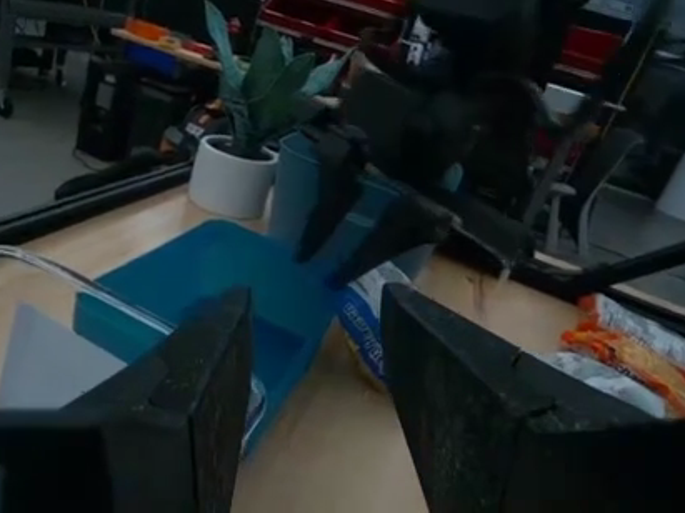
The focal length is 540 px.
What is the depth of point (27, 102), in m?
4.085
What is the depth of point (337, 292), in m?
0.392
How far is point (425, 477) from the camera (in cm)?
8.3
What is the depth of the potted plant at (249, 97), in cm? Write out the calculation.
Real size ≈ 21.8 cm
Opposite edges: (206, 208), (275, 33)
Size in pixels = √((275 − 206)² + (208 − 33)²) = 188 px
Depth = focal length × real size ÷ size in pixels = 540 × 21.8 ÷ 188 = 62.6 cm
